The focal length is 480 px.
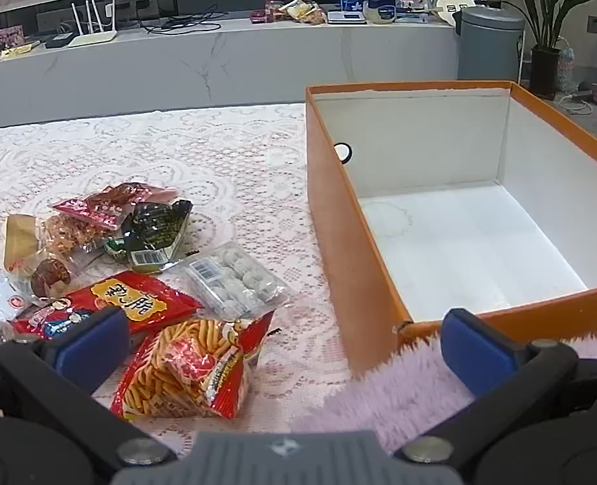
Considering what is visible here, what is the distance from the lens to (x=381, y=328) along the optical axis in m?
0.22

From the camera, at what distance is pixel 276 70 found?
1784 mm

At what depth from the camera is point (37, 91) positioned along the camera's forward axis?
1750mm

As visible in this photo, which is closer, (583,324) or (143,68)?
(583,324)

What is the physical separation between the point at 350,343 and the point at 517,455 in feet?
0.82

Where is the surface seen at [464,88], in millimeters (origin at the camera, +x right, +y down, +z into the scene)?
(161, -146, 435)

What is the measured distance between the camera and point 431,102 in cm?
43.9

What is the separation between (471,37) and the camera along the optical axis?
158.1 cm

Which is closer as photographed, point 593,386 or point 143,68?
point 593,386

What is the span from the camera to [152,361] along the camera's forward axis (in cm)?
26.3

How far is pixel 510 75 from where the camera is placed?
162.1 cm

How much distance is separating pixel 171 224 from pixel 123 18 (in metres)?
1.79

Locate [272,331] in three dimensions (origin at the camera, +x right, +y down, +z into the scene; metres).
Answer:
(-0.018, 0.064, 0.346)

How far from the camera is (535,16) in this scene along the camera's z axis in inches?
69.42

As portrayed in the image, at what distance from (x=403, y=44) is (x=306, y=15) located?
0.40 meters

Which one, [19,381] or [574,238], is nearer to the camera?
[19,381]

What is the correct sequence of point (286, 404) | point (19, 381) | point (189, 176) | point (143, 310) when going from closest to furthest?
point (19, 381)
point (286, 404)
point (143, 310)
point (189, 176)

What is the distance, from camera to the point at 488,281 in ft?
1.24

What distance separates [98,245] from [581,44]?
2423 mm

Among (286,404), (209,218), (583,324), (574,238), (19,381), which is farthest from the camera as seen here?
(209,218)

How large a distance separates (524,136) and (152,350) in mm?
381

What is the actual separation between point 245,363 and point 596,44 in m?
2.51

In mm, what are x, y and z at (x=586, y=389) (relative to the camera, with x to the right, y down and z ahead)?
(56, 30, 80)
